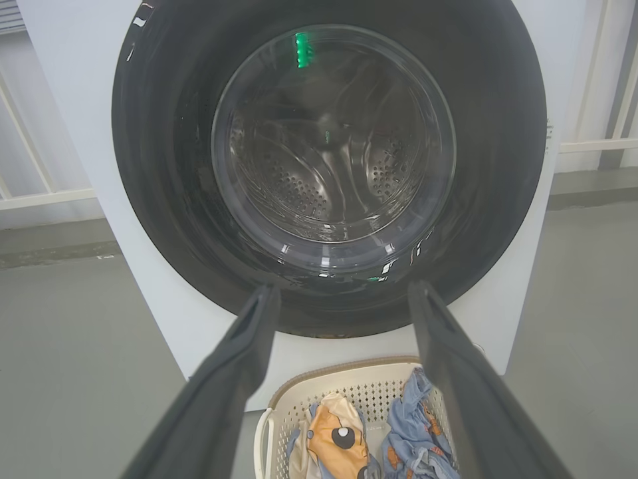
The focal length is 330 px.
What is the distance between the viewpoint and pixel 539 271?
88.3 cm

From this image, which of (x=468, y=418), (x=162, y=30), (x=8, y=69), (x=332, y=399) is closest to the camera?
(x=468, y=418)

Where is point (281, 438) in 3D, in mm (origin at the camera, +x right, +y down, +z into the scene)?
(-56, 303, 509)

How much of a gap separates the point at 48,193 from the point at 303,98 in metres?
1.271

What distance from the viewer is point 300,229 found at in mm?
485

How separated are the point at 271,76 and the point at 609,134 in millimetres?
1516

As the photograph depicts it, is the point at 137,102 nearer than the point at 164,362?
Yes

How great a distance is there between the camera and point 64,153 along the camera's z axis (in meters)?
1.177

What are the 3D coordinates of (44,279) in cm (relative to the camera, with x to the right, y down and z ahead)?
(-97.8, 14.1, 124.2)

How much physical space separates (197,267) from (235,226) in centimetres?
6.9

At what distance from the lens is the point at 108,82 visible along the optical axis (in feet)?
1.171

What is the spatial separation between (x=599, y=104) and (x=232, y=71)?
146.4 cm

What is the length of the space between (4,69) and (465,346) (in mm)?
1499

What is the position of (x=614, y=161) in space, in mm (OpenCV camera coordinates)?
(1293, -340, 1282)

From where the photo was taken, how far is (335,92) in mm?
388

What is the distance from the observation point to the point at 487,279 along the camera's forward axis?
0.488 meters

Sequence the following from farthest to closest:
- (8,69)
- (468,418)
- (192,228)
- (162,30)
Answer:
(8,69) > (192,228) > (162,30) > (468,418)

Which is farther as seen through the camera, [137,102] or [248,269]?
[248,269]

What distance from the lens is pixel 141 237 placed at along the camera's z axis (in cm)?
45.0

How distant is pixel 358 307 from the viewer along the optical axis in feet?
1.532

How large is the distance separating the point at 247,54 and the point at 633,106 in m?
1.523

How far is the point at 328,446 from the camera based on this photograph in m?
0.504

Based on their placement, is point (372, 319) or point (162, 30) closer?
point (162, 30)
